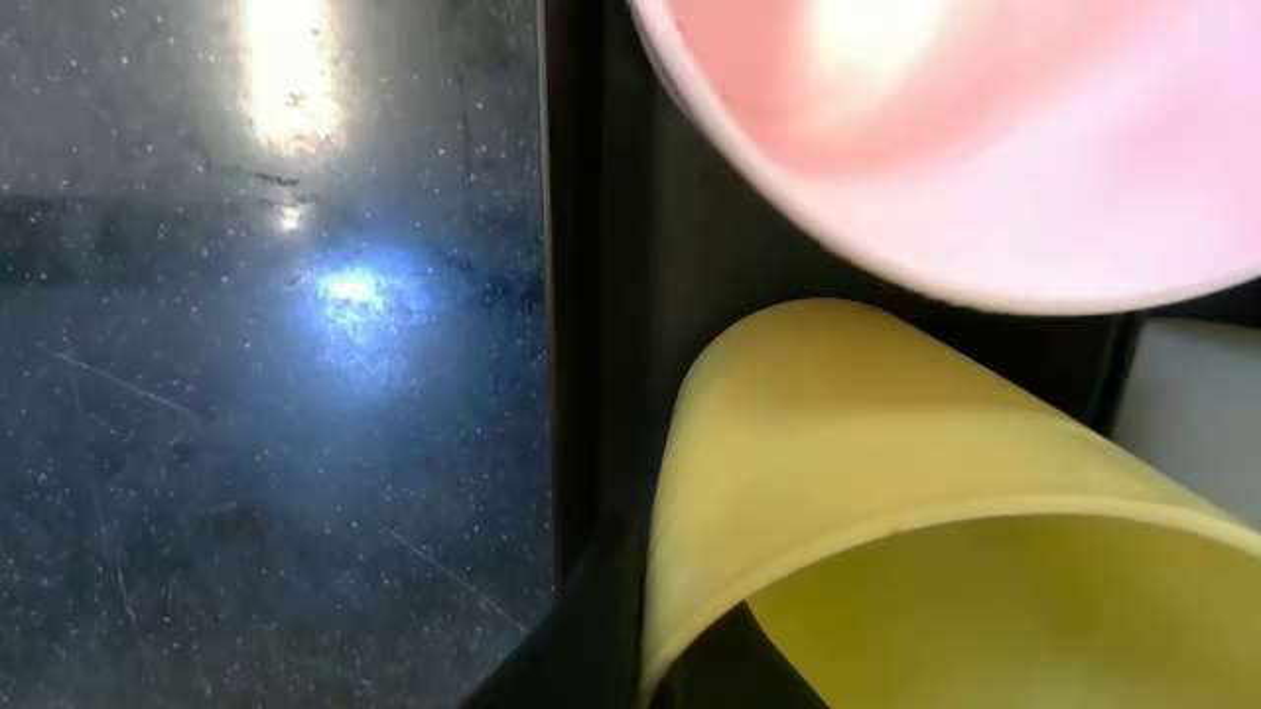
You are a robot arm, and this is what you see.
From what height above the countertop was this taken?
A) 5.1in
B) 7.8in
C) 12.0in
A) 5.1in
